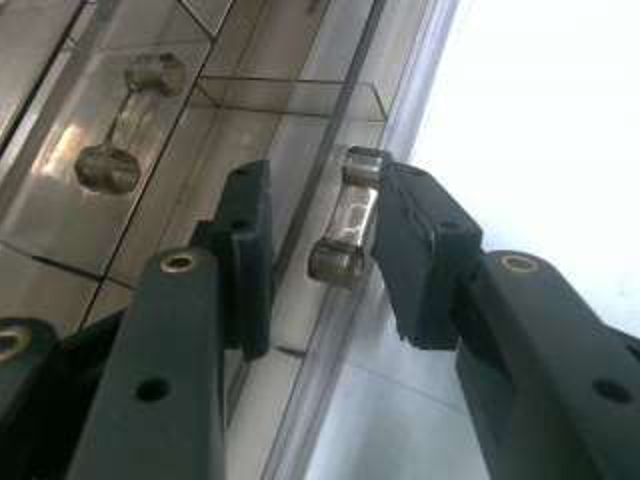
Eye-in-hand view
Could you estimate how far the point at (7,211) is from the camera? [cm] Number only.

8.0

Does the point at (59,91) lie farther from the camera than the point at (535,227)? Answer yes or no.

no

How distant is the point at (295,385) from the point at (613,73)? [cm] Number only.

11.0

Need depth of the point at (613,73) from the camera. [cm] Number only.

10.9

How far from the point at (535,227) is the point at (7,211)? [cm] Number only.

11.3

